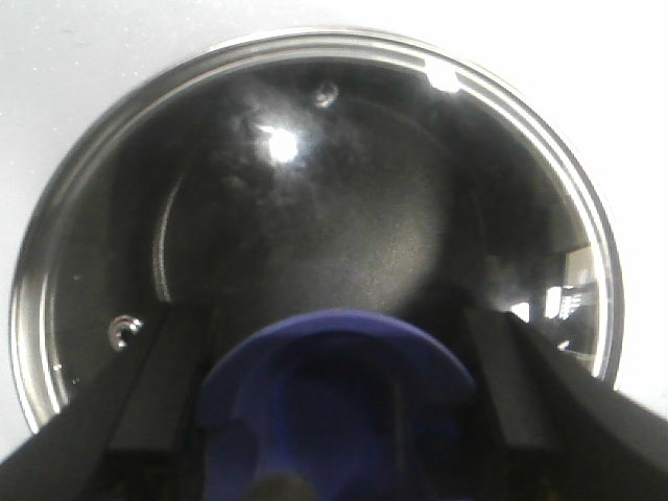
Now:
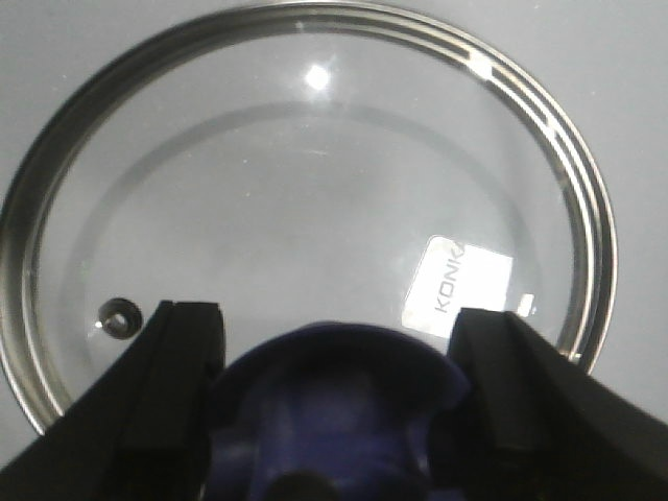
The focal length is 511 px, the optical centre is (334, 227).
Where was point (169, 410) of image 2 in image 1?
on the gripper
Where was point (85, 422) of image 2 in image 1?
on the gripper
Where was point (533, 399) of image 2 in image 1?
on the gripper
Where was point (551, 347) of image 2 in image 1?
on the gripper
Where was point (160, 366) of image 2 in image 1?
on the gripper
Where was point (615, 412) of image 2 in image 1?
on the gripper
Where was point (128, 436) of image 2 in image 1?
on the gripper
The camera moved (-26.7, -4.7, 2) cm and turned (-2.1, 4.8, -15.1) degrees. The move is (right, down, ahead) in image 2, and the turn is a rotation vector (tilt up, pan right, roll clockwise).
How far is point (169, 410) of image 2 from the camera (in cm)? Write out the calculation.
In image 1: it moves with the camera, so can't triangulate
Estimated depth ≈ 8.1 cm
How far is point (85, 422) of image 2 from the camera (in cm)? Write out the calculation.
In image 1: it moves with the camera, so can't triangulate
Estimated depth ≈ 7.6 cm
